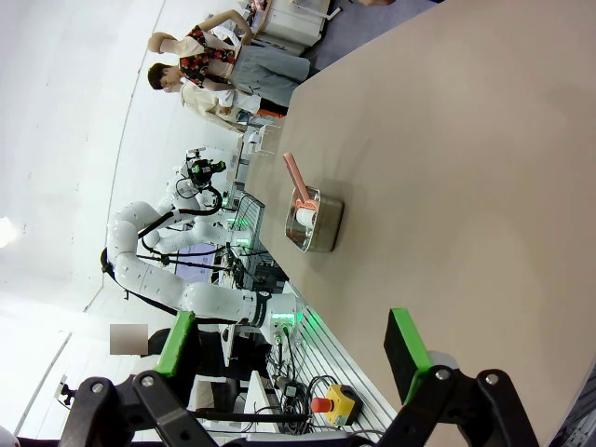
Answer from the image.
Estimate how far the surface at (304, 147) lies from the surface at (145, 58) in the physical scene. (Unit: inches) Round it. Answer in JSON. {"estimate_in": 167}
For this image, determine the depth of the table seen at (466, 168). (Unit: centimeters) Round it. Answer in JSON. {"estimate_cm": 36}
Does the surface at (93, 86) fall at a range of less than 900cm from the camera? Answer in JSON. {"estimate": true}
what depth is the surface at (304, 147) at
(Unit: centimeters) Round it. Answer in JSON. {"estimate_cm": 96}
